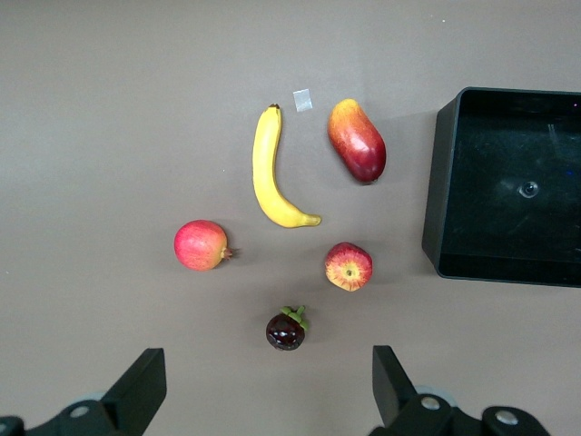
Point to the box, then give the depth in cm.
439,181, 47.8 cm
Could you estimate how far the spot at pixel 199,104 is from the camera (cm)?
It's about 53.9 cm away.
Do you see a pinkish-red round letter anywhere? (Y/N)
N
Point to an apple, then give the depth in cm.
349,267, 50.8 cm
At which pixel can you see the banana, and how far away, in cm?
268,177, 52.7 cm
